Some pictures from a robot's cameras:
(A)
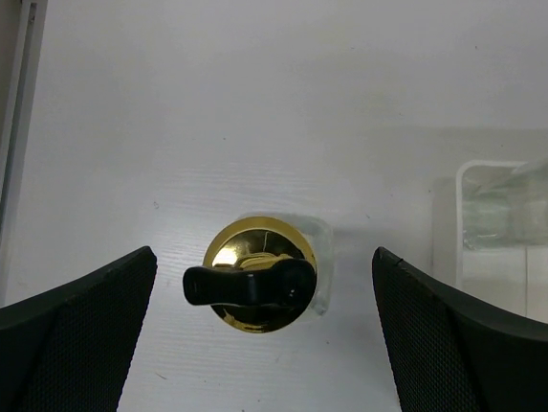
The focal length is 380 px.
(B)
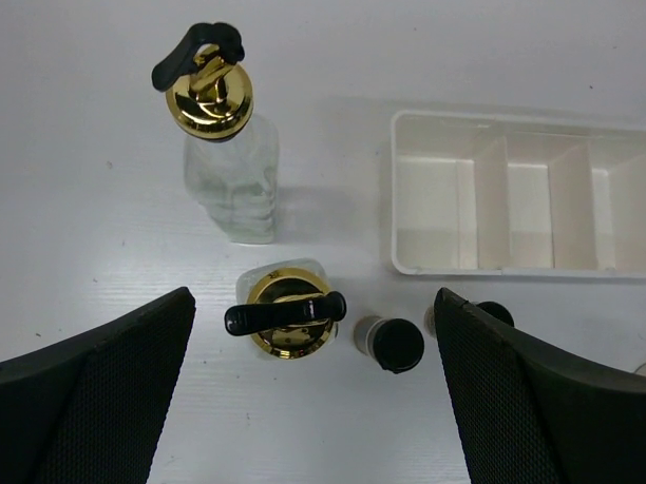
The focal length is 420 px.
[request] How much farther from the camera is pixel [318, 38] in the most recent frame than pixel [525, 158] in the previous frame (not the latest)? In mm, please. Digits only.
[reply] 99
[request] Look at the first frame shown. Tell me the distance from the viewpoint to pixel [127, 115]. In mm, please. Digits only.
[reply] 404
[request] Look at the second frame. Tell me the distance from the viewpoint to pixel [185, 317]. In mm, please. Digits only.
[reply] 141
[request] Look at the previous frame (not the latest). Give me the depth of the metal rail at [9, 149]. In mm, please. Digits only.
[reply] 424
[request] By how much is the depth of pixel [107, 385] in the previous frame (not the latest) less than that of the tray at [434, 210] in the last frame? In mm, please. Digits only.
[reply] 334
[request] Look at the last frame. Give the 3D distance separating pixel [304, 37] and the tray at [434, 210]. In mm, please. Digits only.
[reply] 238
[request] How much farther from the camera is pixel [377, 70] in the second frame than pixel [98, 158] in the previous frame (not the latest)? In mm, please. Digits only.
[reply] 61
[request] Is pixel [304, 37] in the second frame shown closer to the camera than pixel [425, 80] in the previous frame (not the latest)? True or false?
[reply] false
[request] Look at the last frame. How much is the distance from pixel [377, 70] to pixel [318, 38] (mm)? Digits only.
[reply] 74
